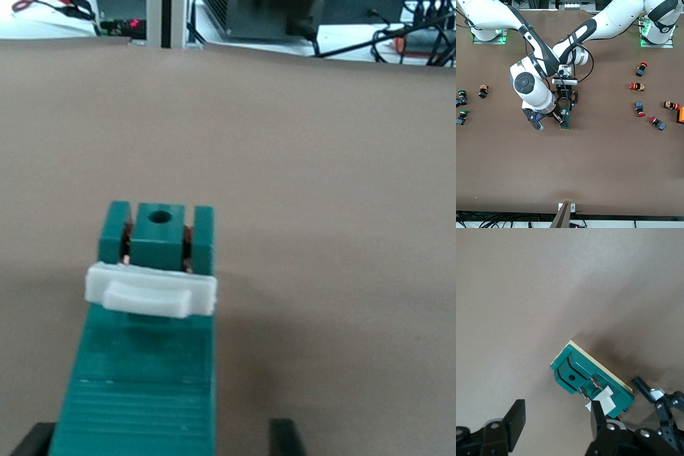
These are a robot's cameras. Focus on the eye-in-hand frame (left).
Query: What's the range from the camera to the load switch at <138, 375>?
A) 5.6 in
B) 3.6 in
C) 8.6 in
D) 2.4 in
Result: A) 5.6 in
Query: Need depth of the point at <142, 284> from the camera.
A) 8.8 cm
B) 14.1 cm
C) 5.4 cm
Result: B) 14.1 cm
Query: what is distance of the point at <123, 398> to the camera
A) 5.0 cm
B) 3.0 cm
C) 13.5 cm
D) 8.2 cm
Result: C) 13.5 cm
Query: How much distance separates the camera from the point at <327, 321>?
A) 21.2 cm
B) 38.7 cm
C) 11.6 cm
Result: A) 21.2 cm
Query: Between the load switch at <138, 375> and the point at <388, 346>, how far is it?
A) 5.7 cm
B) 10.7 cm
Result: B) 10.7 cm
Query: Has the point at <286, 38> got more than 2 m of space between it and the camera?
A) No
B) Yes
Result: A) No
